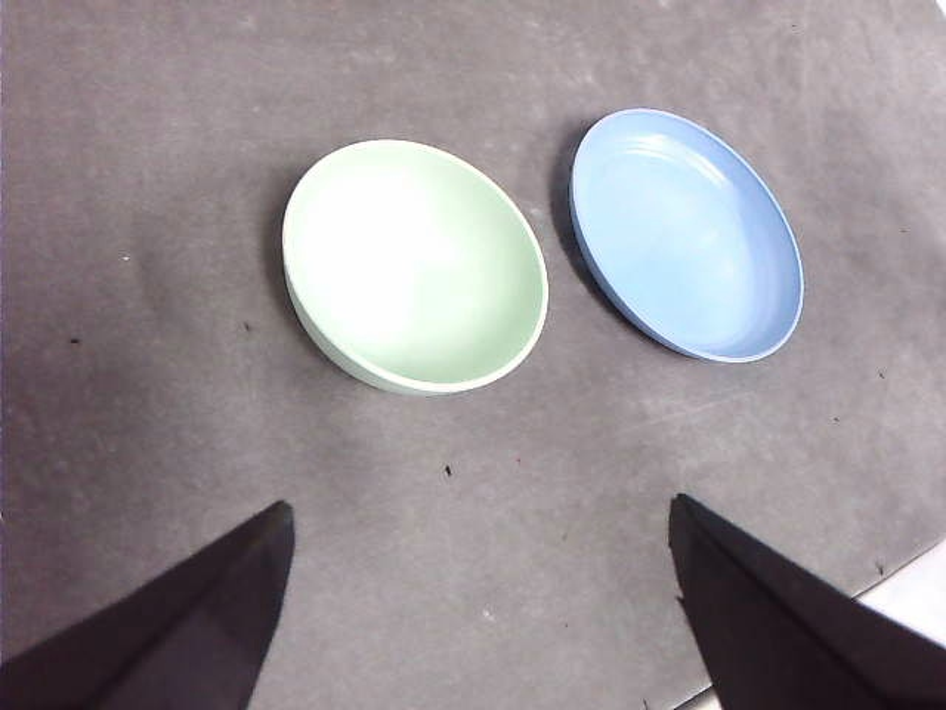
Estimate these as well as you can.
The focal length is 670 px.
- I need to center on the green bowl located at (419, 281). Shift left or right?
- Left
- How far across, left or right, is the blue plate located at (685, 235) from the jaws? Roughly is fine. Write numbers in words.
- Right: six inches
- Would the gripper still be short of the blue plate after advancing 30 inches in the direction it points? Yes or no?
- No
- How far does the hand need to go straight ahead to be even with the green bowl? Roughly is fine. Write numbers in words.
- Ten inches
